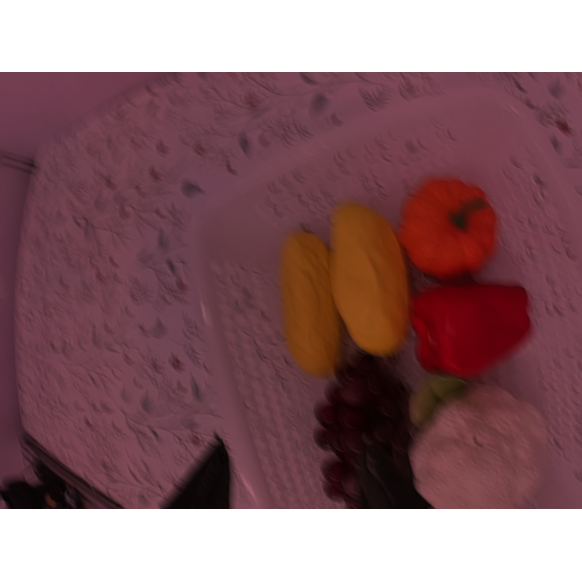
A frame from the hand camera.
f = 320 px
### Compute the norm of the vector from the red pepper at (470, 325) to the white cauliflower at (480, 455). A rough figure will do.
~9 centimetres

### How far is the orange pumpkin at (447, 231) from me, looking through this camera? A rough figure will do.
~21 centimetres

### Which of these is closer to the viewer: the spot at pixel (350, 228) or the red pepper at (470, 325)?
the red pepper at (470, 325)

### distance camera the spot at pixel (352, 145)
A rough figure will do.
~19 centimetres

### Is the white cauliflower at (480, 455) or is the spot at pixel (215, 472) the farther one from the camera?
the white cauliflower at (480, 455)

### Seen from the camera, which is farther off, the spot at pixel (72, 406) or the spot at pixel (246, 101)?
the spot at pixel (72, 406)

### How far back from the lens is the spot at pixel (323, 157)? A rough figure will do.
~20 centimetres

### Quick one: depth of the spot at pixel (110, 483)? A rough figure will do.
~41 centimetres

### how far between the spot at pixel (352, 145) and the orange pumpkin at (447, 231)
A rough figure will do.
~9 centimetres

